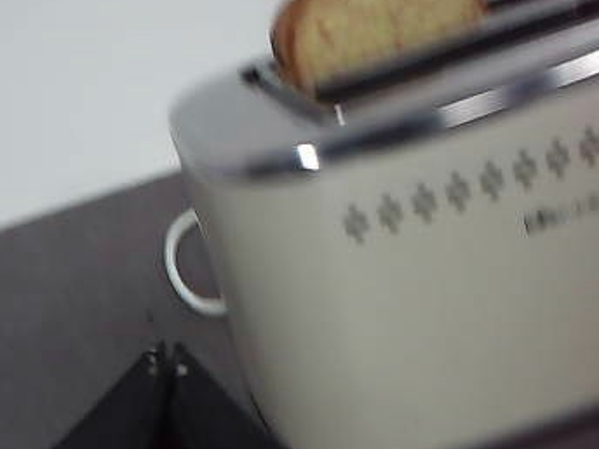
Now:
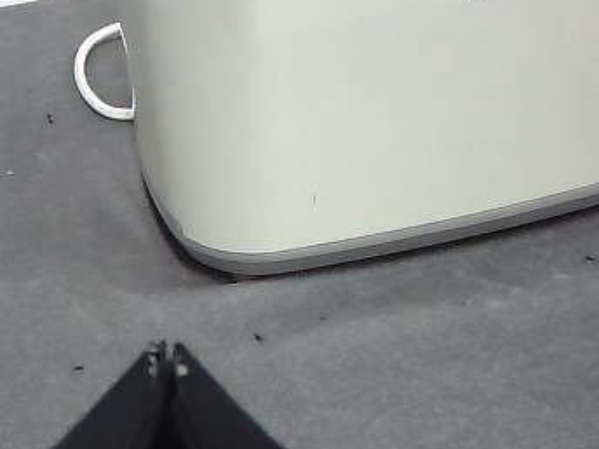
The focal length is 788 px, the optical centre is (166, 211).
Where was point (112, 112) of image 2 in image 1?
[205, 307]
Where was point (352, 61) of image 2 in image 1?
[429, 302]
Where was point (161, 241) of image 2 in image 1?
out of view
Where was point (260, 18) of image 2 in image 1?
[339, 281]
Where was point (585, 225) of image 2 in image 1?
out of view
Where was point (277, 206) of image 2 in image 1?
[381, 430]
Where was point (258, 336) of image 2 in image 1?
out of view
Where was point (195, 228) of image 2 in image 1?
out of view
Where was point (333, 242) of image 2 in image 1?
out of view
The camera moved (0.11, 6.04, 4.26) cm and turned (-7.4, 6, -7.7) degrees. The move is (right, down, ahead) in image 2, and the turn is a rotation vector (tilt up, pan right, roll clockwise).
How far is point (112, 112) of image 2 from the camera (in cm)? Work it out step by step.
In image 1: (205, 307)
Lens distortion: small
Corrected for the turn = (205, 307) rotated by (7.4, -6, 7.7) degrees = (116, 204)
Shift in y = 204 - 112 = 92 px
Pixels from centre = 204 - 211 = -7 px
Depth = (focal length * move down - pixels from centre * move ahead) / shift = (788 * 6.04 - (-7) * 4.26) / 92 = (4759.52 - (-29.82)) / 92 = 4789.34 / 92 = 52.1 cm
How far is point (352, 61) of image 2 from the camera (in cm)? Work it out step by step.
In image 1: (429, 302)
Lens distortion: small
Corrected for the turn = (429, 302) rotated by (7.4, -6, 7.7) degrees = (331, 227)
Shift in y = 227 - 61 = 166 px
Pixels from centre = 227 - 211 = 16 px
Depth = (focal length * move down - pixels from centre * move ahead) / shift = (788 * 6.04 - 16 * 4.26) / 166 = (4759.52 - 68.16) / 166 = 4691.36 / 166 = 28.3 cm
